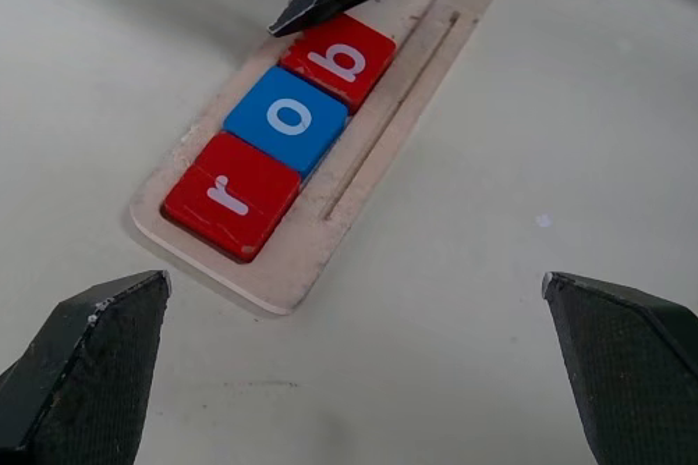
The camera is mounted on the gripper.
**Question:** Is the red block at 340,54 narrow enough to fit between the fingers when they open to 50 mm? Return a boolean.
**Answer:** true

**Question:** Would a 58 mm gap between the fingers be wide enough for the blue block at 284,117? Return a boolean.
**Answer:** true

